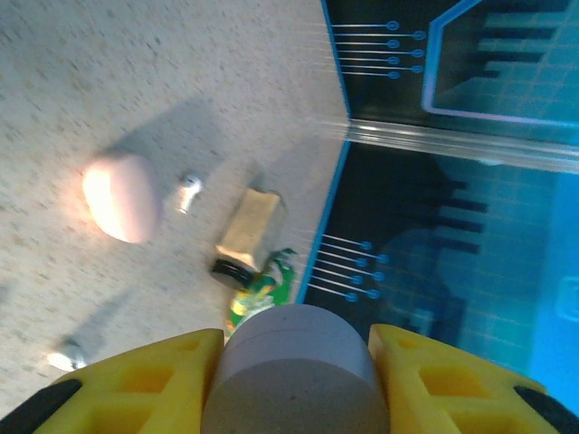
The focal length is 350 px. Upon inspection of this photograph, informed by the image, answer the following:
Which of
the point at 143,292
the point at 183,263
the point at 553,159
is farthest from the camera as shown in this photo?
the point at 553,159

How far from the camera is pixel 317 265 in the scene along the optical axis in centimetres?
75.0

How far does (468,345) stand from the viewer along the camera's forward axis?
626 millimetres

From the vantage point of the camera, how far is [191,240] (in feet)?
1.058

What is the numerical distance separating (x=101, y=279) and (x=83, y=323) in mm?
30

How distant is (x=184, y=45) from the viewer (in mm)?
261

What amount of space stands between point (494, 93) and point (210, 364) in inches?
26.85

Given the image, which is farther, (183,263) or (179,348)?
(183,263)

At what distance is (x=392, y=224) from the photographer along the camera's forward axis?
0.733m

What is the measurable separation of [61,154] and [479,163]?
74.1 cm

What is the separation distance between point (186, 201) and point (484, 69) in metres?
0.521

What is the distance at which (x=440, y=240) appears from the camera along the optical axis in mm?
695

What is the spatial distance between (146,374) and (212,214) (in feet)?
0.929

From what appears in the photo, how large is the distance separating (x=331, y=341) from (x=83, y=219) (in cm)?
19.9

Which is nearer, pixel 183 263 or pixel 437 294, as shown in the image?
pixel 183 263

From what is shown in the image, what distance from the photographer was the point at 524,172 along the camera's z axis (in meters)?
0.688

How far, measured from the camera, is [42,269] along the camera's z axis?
19.8cm

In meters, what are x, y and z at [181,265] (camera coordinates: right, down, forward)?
(-0.097, 0.044, 0.316)

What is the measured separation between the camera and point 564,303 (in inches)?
23.79

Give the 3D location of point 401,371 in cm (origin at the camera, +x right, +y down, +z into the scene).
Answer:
(2.0, 2.8, 6.4)

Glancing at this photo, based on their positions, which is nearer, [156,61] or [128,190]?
[128,190]

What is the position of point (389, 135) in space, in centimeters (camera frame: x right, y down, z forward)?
(22.0, -17.9, 77.5)

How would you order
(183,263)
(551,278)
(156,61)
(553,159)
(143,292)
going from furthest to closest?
(553,159), (551,278), (183,263), (143,292), (156,61)
